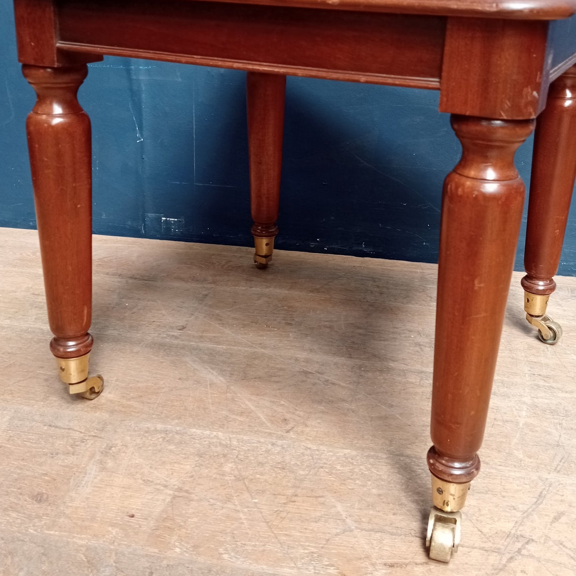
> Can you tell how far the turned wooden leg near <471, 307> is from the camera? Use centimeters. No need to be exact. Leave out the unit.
92
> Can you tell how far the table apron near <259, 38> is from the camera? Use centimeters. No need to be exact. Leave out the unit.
96
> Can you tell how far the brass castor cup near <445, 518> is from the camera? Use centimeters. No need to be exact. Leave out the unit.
97
